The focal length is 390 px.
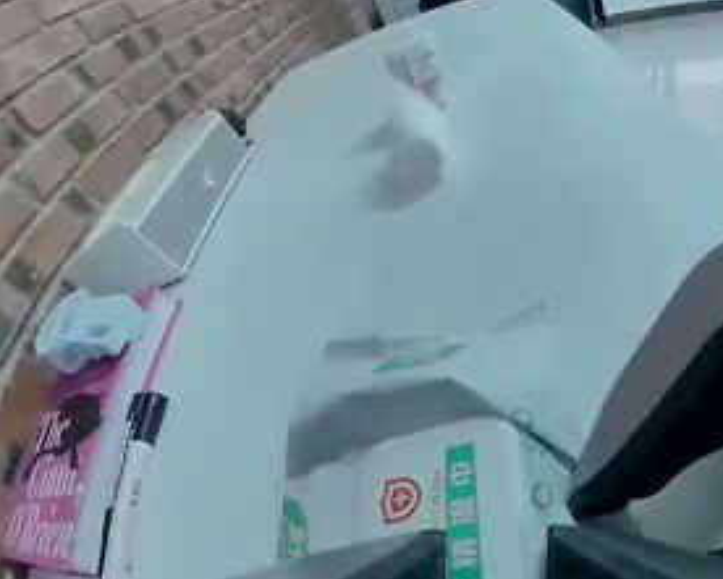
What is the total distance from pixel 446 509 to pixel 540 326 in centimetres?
7.7

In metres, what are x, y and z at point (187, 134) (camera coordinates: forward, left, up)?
(0.532, 0.237, 0.204)

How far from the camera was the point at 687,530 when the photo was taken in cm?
8.7

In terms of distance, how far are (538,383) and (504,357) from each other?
1.6 centimetres

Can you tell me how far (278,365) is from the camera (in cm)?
25.0

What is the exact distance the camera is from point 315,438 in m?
0.15

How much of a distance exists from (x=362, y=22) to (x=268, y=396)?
7.051ft

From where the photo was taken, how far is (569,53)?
0.37 m

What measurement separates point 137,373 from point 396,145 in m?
0.27

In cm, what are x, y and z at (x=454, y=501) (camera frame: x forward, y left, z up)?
(10.3, -2.4, -6.2)

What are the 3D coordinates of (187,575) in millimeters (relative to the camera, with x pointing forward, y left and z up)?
(187, 104, -147)

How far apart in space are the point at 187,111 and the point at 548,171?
2.158 ft

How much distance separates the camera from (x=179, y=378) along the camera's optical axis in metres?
0.30

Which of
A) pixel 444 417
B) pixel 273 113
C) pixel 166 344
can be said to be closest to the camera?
pixel 444 417

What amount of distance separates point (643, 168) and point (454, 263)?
139 millimetres

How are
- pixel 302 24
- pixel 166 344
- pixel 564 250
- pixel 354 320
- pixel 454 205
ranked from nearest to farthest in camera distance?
pixel 564 250, pixel 354 320, pixel 454 205, pixel 166 344, pixel 302 24

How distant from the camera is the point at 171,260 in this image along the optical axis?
40.5cm

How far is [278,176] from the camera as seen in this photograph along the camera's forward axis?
470 millimetres

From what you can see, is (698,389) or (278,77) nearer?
(698,389)

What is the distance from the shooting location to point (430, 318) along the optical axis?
0.690ft

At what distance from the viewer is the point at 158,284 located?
42.1cm

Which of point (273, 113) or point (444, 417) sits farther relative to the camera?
point (273, 113)

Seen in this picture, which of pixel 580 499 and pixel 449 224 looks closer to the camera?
pixel 580 499
